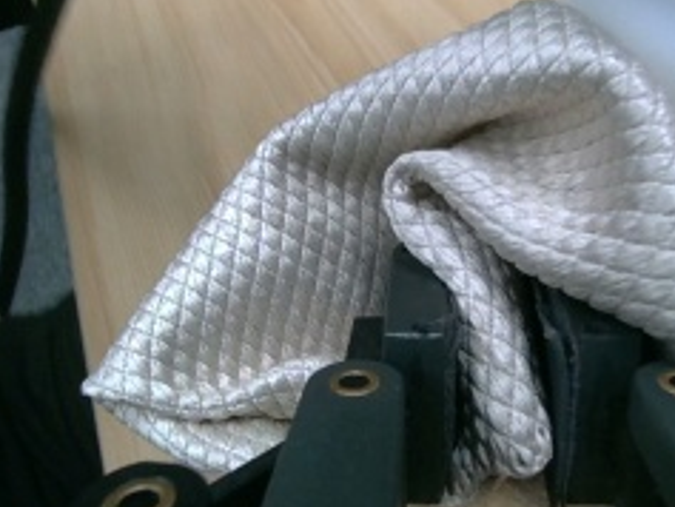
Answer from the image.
[request] Along the viewing direction, how far away is the point at (297, 254)?
a. 35 mm
b. 58 mm
c. 96 mm
[reply] c
[request] In this image, is the quilted cloth at (514, 232) over 40 mm away from the camera?
a. No
b. Yes
[reply] b
[request] What's the z-distance of the point at (186, 391) from the camera?
a. 236 mm
b. 64 mm
c. 153 mm
d. 99 mm
[reply] d
[request] In this image, which is closer: the point at (132, 397) or the point at (61, 280)?
a. the point at (61, 280)
b. the point at (132, 397)
[reply] b
[request] I need to know which is nearer the camera, the point at (72, 388) or the point at (459, 434).
a. the point at (72, 388)
b. the point at (459, 434)
[reply] b
[request] depth from camera for the point at (9, 400)
a. 450 mm
b. 166 mm
c. 273 mm
d. 101 mm
[reply] c
[request] Find the distance between the quilted cloth at (514, 232) and the point at (9, 400).
a. 365 mm
b. 255 mm
[reply] b
[request] Using depth, how far is the point at (61, 280) from the point at (72, 388)?
a. 937 mm
b. 2168 mm
c. 1425 mm
[reply] a
